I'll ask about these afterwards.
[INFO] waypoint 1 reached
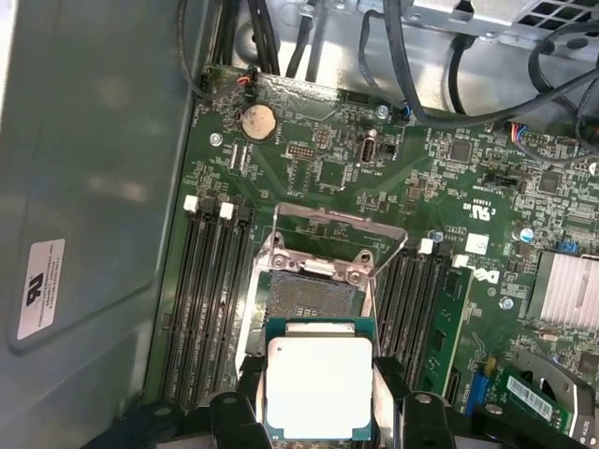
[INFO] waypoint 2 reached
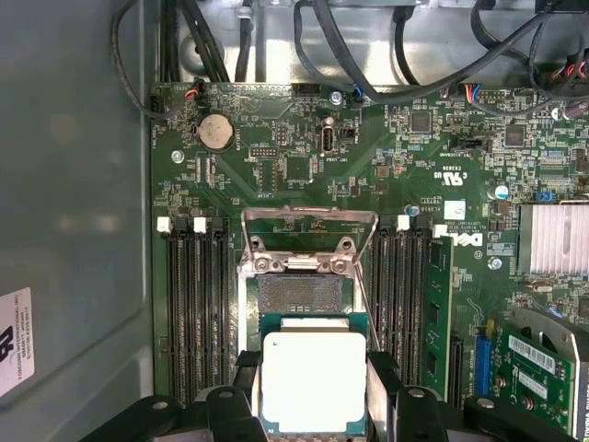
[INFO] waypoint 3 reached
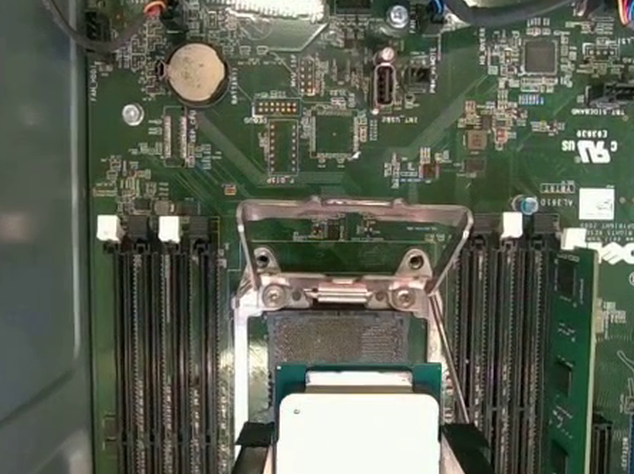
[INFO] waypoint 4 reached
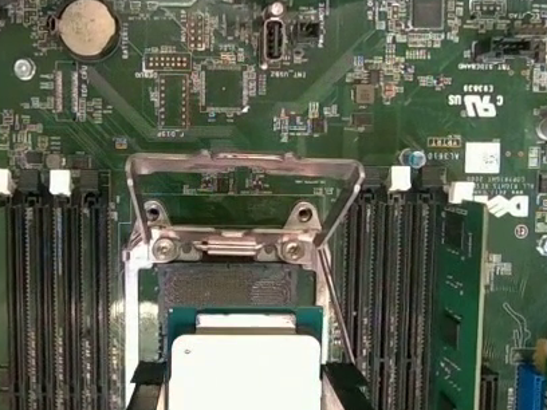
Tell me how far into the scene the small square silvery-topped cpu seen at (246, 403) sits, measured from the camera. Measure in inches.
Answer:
5.8 inches.
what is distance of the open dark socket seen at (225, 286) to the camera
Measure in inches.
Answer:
7.5 inches.
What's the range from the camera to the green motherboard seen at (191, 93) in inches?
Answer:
7.5 inches.
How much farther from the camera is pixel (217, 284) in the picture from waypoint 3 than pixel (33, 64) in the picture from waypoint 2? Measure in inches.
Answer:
3.5 inches.
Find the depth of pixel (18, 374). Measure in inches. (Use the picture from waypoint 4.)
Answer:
7.6 inches.
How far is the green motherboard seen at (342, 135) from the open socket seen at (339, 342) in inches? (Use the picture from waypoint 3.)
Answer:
3.0 inches.
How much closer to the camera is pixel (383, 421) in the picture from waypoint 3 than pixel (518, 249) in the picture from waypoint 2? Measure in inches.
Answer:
3.2 inches.
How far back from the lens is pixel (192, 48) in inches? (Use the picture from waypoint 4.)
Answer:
7.5 inches.
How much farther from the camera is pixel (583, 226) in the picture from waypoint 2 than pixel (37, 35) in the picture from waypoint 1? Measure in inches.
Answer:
5.0 inches.
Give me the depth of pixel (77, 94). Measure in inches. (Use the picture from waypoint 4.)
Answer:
7.3 inches.
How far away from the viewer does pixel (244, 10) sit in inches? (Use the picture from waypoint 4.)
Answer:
7.5 inches.
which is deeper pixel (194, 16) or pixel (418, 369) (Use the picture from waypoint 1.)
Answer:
Pixel (418, 369).
